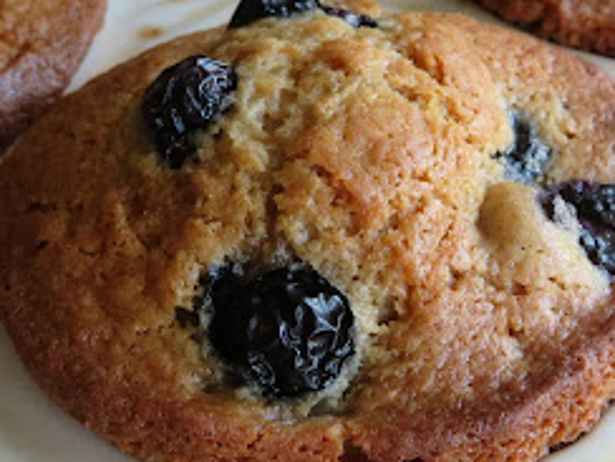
Q1. In the real world, how wide is the baked blueberry at (278, 329)? Tell me briefly.
A1. About 1.6cm.

Q2. What's the z-distance of the blueberry muffin at (339, 253) from the camera? Tell me briefly.
A2. Maybe 17.8cm.

Q3. What's the range from the camera to the baked blueberry at (278, 329)? Tell me briefly.
A3. It's about 17.3cm away.

